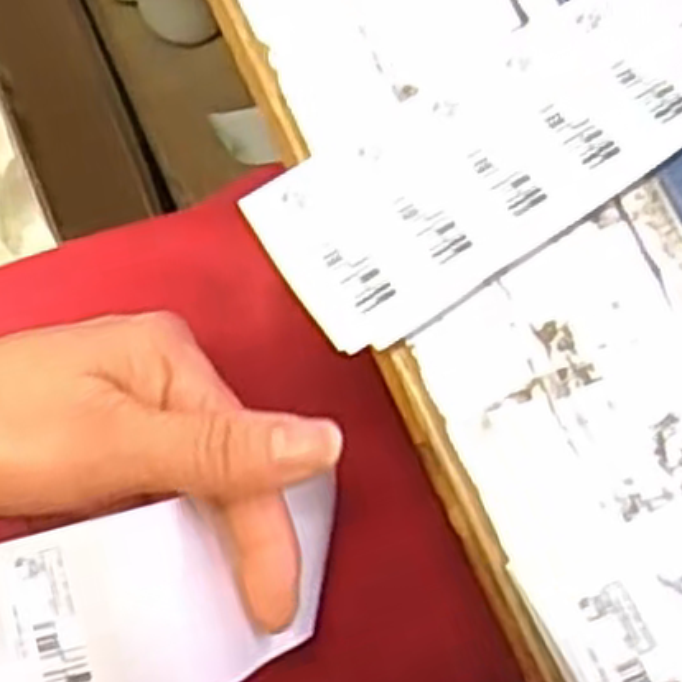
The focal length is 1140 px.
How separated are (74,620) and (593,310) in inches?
6.43

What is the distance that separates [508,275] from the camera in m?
0.319

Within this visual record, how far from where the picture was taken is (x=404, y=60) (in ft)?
1.102

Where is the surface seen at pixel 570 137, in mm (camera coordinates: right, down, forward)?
(65, -58, 327)

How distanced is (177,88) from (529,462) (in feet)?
2.410

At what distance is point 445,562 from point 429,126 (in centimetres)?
16.5

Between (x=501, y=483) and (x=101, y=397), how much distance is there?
10.9 cm

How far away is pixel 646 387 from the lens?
1.044 feet

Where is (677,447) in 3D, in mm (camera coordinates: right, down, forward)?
(92, 29, 314)

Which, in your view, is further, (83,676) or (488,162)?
(488,162)

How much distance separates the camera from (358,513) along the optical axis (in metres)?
0.402

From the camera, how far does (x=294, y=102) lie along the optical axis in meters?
0.331

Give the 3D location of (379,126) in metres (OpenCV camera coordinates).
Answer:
(0.011, -0.061, 0.325)

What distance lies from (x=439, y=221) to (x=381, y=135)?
30 millimetres

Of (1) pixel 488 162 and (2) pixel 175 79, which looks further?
(2) pixel 175 79

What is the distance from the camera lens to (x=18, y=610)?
0.916ft

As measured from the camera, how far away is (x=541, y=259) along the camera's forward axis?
0.321m

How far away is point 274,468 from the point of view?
28.8 cm

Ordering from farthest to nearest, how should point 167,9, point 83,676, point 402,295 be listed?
point 167,9
point 402,295
point 83,676

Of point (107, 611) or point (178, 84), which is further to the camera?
point (178, 84)

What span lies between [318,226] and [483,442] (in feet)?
0.244

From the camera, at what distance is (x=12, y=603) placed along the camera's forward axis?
280mm

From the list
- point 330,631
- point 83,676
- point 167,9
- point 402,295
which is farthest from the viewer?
point 167,9
